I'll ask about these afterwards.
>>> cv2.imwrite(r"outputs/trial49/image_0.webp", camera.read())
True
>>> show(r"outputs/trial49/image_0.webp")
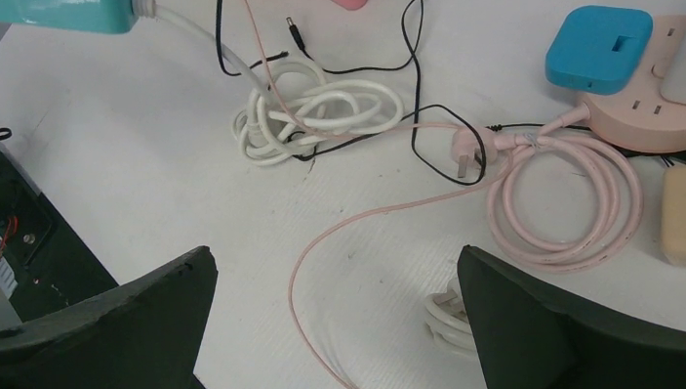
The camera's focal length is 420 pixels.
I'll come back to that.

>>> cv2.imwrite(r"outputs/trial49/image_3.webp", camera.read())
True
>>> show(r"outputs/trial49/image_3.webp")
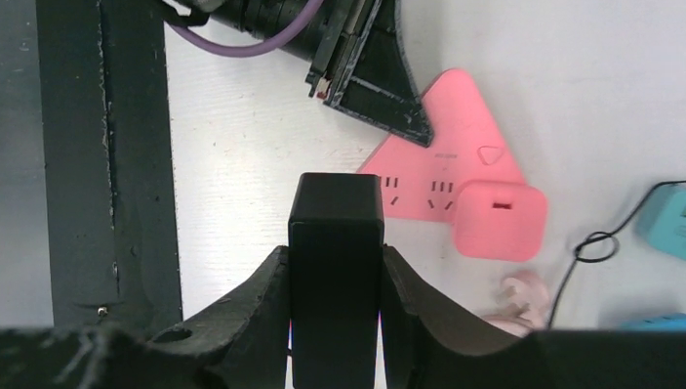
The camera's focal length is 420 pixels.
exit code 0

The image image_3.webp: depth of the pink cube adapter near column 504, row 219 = 309 millimetres.
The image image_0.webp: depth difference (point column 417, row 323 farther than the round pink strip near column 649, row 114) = 63 millimetres.
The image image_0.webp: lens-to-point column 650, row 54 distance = 289 millimetres.
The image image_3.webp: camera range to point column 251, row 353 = 76 millimetres.
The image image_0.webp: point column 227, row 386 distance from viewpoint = 388 millimetres.
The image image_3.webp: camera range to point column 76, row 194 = 392 millimetres.
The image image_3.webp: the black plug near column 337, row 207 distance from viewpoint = 138 millimetres.
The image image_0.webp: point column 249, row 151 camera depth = 436 millimetres.
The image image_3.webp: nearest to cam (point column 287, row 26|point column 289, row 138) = Point column 287, row 26.
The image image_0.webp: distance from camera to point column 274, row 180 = 424 millimetres.
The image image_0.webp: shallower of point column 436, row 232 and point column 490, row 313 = Point column 490, row 313.
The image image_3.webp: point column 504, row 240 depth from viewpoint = 310 millimetres.
